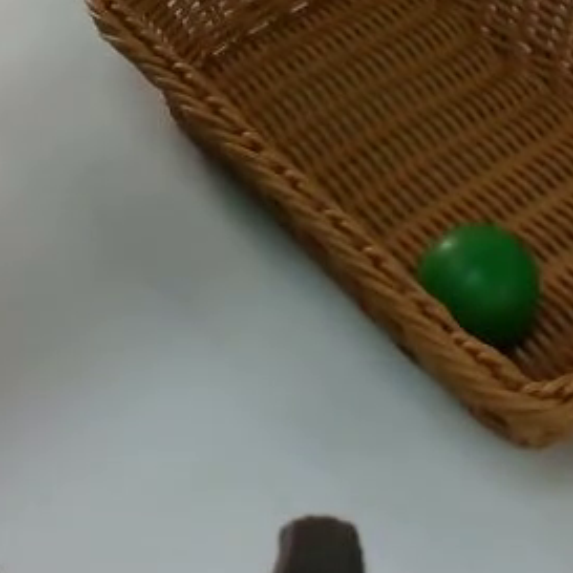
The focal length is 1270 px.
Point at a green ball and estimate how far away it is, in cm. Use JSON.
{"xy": [479, 278], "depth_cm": 42.9}
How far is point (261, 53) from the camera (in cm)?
57.7
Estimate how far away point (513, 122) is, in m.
0.538
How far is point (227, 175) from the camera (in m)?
0.541
